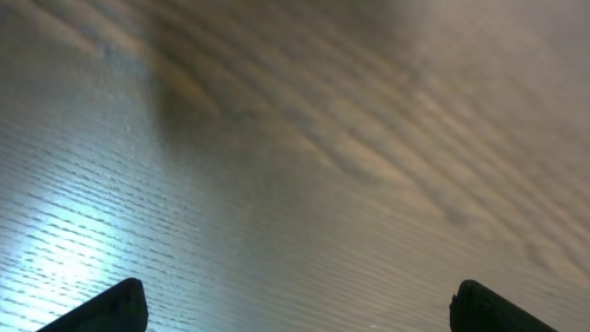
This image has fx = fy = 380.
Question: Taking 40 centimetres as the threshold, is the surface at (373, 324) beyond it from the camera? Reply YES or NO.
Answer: NO.

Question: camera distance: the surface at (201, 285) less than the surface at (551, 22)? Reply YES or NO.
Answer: YES.

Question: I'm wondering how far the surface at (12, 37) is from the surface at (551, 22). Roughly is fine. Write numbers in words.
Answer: Thirty-two centimetres.

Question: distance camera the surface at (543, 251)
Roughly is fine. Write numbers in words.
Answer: Twenty-nine centimetres.

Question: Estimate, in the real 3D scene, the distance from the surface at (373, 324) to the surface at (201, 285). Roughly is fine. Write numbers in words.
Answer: Twelve centimetres.

